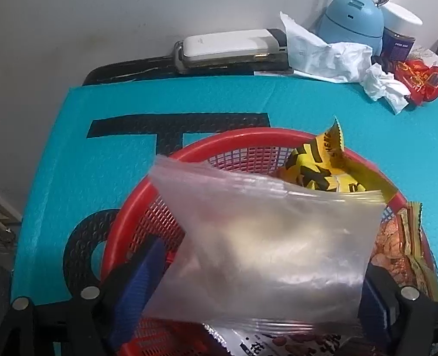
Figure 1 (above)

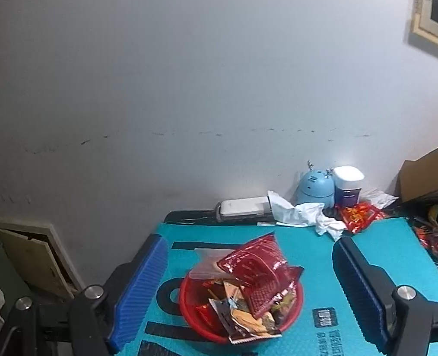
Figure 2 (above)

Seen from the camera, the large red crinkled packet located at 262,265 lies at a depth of 31 cm.
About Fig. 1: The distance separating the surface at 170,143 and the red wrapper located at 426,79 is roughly 35 cm.
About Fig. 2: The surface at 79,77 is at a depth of 54 cm.
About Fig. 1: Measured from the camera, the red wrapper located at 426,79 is 27 cm away.
